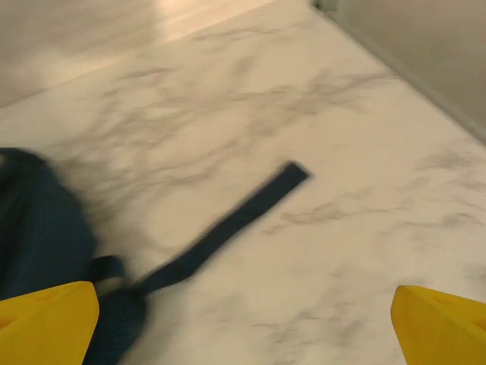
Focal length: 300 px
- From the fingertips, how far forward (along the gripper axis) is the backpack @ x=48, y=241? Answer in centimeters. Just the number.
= 10.1
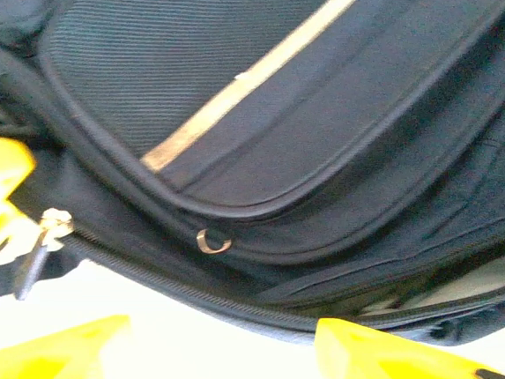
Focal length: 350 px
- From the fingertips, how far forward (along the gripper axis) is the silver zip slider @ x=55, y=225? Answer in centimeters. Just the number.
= 5.2
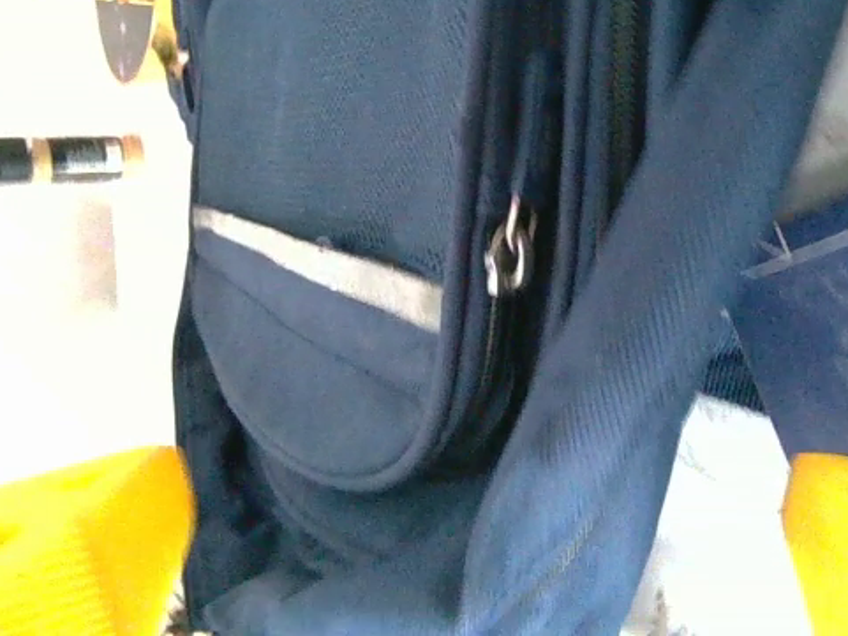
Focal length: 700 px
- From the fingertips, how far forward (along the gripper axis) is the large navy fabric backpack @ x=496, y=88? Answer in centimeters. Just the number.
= 7.1
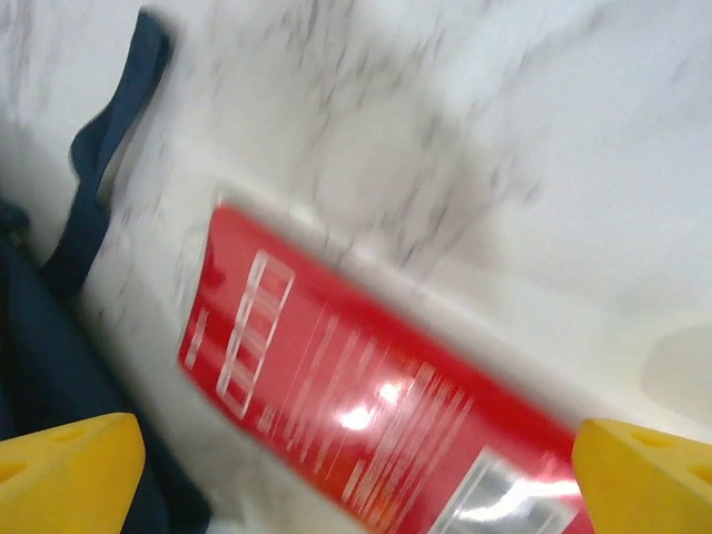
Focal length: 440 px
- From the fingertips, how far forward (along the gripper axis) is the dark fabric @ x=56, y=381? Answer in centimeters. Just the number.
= 9.3
